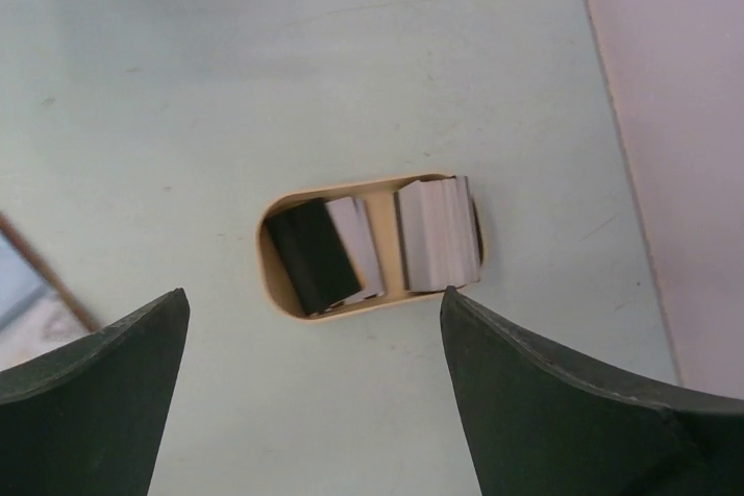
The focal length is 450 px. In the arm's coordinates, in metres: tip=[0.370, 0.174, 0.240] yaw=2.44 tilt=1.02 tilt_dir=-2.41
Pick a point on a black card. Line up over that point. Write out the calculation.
Black card: at (313, 255)
Where the gripper would land: (252, 301)
Offset right in the picture ~ 0.046 m
Offset up in the picture ~ 0.038 m
Picture right, in the arm's axes = (cos(yaw), sin(yaw)) = (cos(2.44), sin(2.44)) = (-0.764, 0.645)
Picture up, in the arm's axes = (-sin(yaw), cos(yaw)) = (-0.645, -0.764)
Move = offset right * picture right + offset up * picture up = 0.046 * (-0.764, 0.645) + 0.038 * (-0.645, -0.764) = (-0.060, 0.001) m
New position = tip + move = (0.370, 0.174) + (-0.060, 0.001) = (0.310, 0.175) m
Distance to move = sqrt((-0.060)**2 + 0.001**2) = 0.060 m
Lined up before the move (within 0.02 m)? 0.060 >= 0.02, so no
